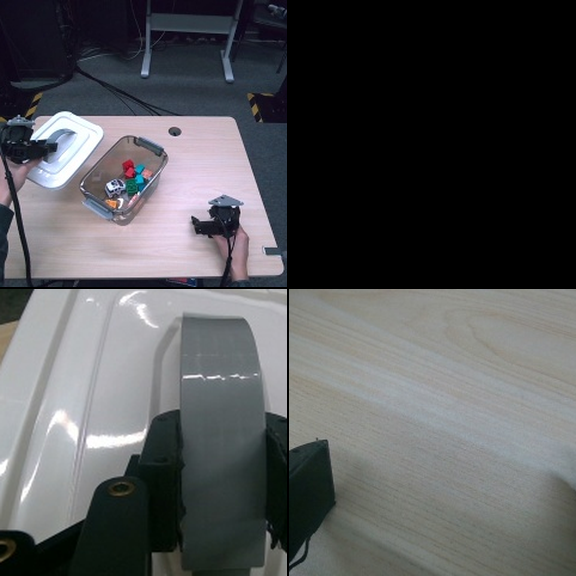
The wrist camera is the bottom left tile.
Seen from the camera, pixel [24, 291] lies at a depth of 1398 mm.
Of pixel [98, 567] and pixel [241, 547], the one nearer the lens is pixel [98, 567].
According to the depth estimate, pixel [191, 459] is 91 mm from the camera.
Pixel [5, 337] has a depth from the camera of 395 mm.
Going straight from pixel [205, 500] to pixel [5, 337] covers 373 mm.
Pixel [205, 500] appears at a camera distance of 91 mm.
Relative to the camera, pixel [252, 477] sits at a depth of 89 mm.
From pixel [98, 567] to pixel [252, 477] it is 53 mm.
